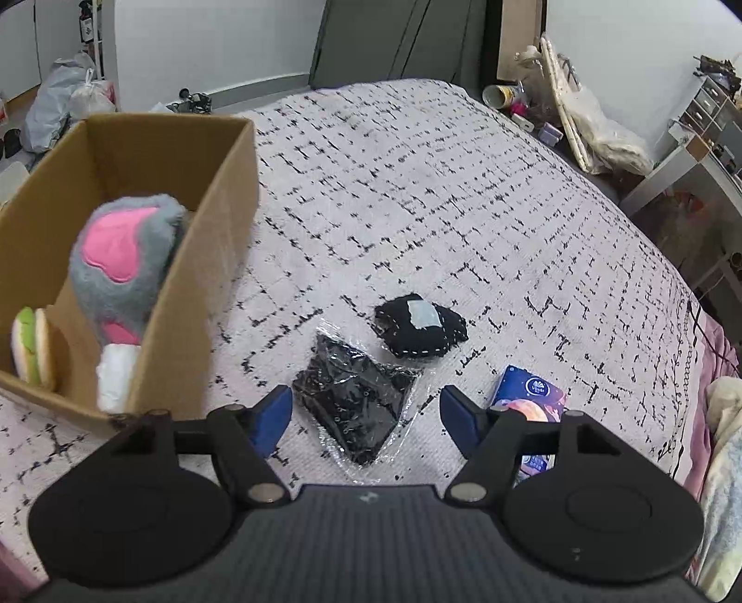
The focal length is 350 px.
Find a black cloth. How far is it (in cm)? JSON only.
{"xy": [356, 396], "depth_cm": 18.8}
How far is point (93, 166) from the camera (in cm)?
20.0
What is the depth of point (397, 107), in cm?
43.5
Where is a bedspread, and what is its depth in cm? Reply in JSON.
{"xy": [393, 189], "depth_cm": 32.5}
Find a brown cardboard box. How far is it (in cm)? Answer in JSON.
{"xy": [199, 160], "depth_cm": 21.4}
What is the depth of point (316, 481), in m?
0.17
